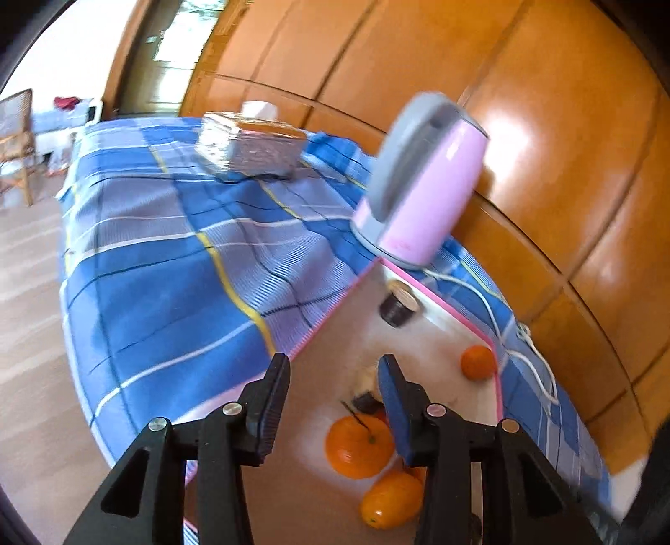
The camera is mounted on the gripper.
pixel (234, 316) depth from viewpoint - 0.177 metres.
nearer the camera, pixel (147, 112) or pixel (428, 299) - Pixel (428, 299).
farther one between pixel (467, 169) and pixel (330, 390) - Pixel (467, 169).
